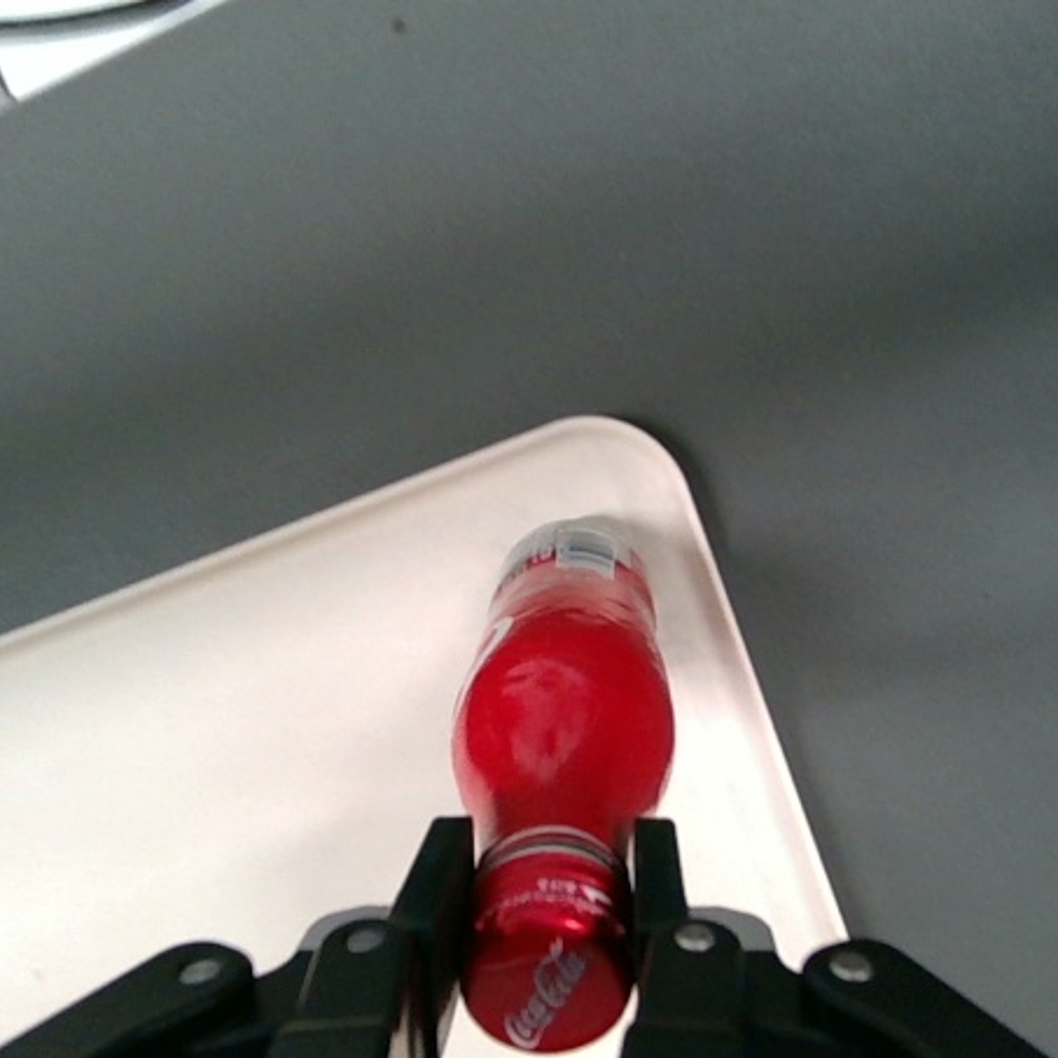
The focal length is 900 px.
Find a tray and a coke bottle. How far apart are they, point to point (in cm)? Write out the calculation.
Tray: pixel (141, 774), depth ≈ 33.2 cm
Coke bottle: pixel (564, 715), depth ≈ 17.7 cm
Offset in the image plane ≈ 17.0 cm
Depth offset = 33.2 − 17.7 = 15.5 cm
Distance = √(offset in the image plane² + depth offset²) = √(17.0² + 15.5²) = 23.0 cm
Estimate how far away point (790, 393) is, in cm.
30.0
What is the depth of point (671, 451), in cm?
30.5
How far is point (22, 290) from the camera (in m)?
0.317
